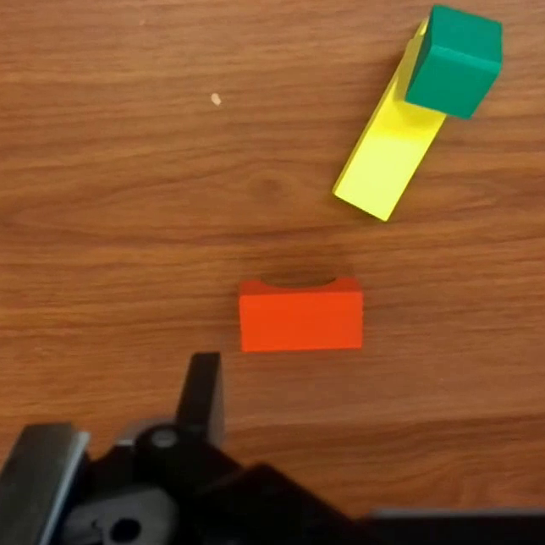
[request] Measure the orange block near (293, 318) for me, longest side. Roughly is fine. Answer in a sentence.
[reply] The actual length of the orange block near (293, 318) is close to 6 cm.
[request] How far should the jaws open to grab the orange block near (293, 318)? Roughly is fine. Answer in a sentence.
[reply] The orange block near (293, 318) has a width of 3 cm.
